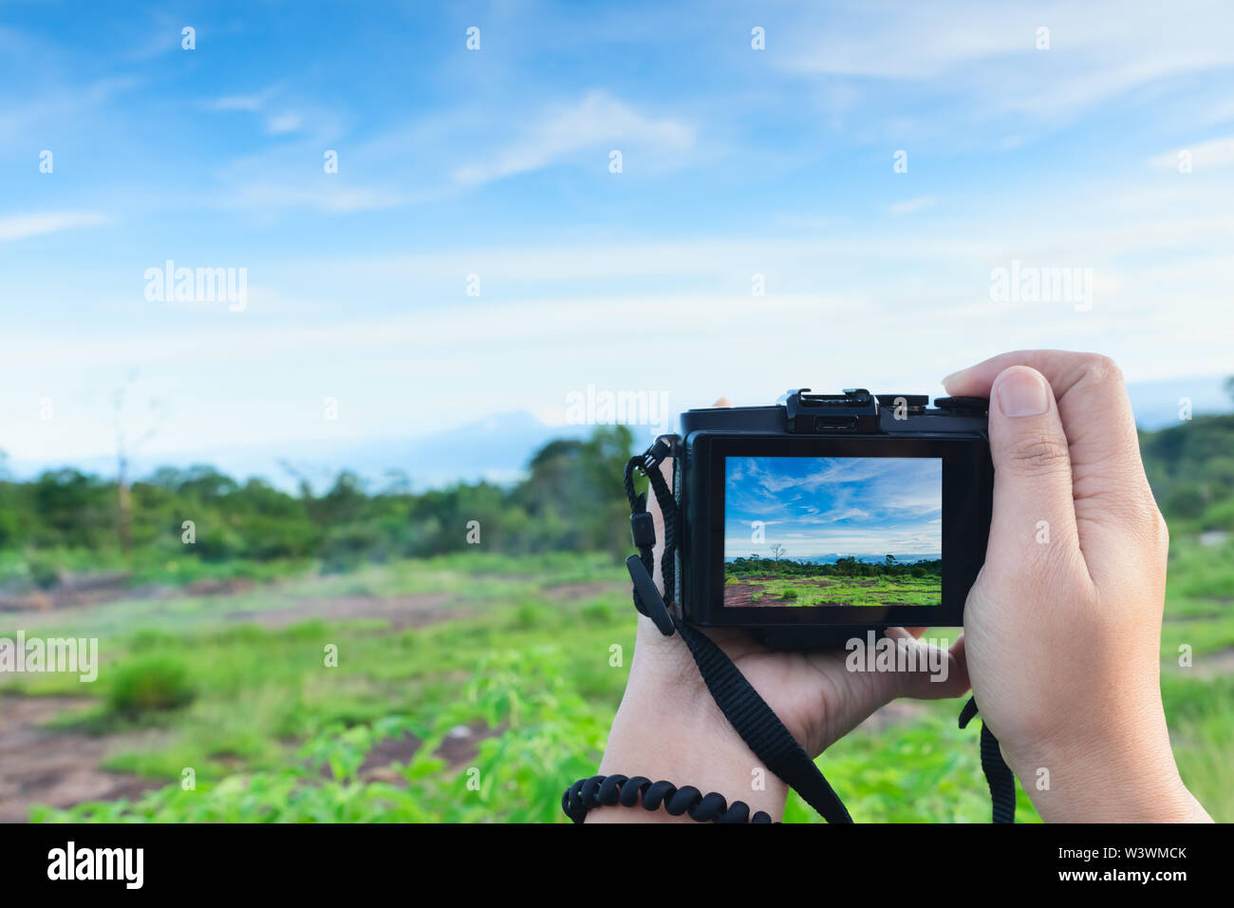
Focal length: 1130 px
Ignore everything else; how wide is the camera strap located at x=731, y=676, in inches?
roughly 0.5 in
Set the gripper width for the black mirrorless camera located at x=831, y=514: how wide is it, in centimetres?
That'd be about 11.1 cm.
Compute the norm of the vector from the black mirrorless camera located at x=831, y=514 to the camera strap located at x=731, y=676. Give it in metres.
It comes to 0.066 m.
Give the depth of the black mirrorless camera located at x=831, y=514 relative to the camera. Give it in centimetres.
I'd say 38.7 cm.
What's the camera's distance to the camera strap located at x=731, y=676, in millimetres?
Roughly 390 mm from the viewpoint.
